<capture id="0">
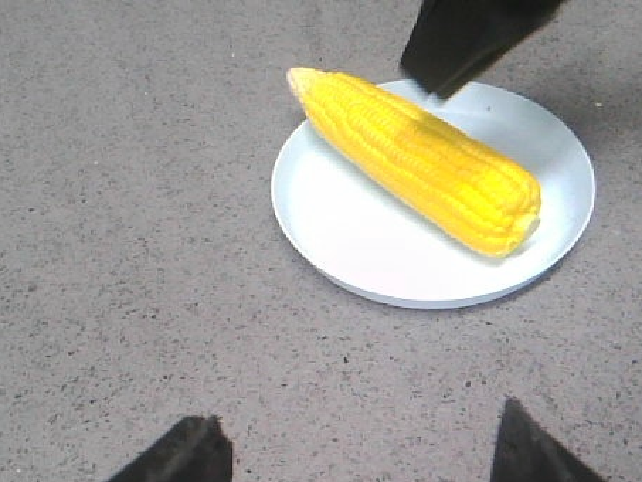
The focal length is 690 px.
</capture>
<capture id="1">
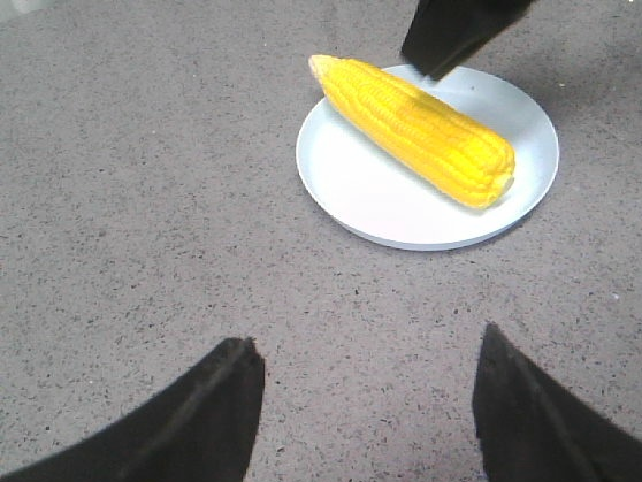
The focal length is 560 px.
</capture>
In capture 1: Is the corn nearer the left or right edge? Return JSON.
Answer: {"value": "right"}
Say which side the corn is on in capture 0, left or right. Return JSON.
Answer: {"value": "right"}
